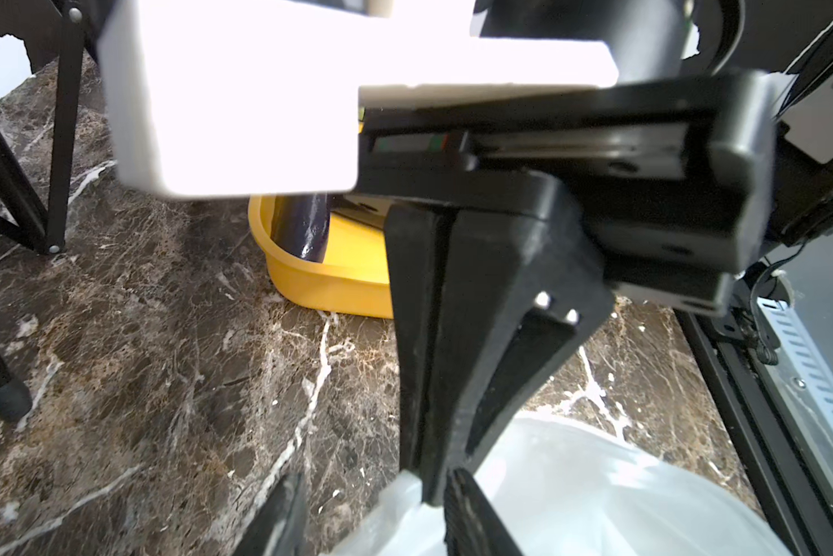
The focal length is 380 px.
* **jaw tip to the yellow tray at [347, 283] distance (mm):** 170
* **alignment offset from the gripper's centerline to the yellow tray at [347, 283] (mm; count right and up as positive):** [-15, -37]
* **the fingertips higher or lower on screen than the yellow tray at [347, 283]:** lower
